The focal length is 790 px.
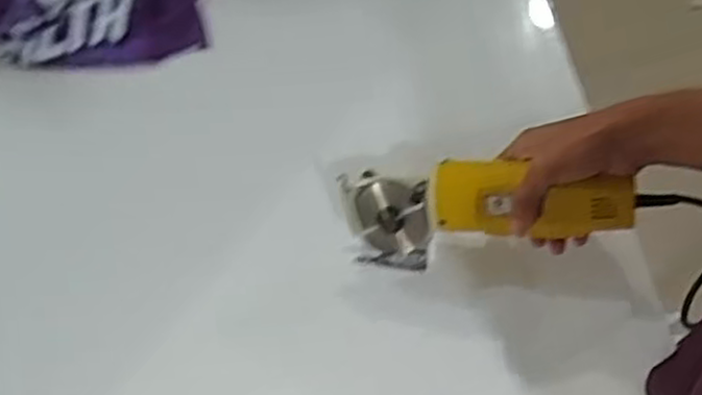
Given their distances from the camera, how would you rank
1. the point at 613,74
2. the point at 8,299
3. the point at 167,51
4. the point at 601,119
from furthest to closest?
the point at 613,74 > the point at 167,51 > the point at 8,299 > the point at 601,119

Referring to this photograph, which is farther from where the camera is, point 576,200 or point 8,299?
point 8,299

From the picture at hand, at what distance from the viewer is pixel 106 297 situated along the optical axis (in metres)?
0.725

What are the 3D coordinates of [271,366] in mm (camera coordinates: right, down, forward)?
(-65, 144, 677)

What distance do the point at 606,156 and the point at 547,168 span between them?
0.047 meters

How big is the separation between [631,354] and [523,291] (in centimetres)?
10.9

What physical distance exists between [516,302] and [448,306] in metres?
0.061

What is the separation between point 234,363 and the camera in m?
0.683

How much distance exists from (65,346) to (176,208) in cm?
15.3

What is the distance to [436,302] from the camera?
675 mm

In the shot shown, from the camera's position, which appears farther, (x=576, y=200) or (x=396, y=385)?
(x=396, y=385)

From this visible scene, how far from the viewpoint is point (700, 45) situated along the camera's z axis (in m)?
1.676

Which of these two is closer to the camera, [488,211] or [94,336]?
[488,211]

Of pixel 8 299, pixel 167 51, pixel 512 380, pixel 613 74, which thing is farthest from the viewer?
pixel 613 74

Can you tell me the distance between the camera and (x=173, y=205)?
769mm

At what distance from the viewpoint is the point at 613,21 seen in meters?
1.665

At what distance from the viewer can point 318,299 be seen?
0.701 m

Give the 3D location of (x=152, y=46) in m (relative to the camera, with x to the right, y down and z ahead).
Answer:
(-0.203, -0.157, 0.893)

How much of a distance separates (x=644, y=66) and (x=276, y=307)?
49.22 inches

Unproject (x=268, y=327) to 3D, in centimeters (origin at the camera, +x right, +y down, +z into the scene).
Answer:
(-6.9, 11.3, 69.3)

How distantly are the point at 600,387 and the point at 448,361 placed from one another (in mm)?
132

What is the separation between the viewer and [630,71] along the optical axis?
1668 mm

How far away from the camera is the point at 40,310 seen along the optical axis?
2.376 ft
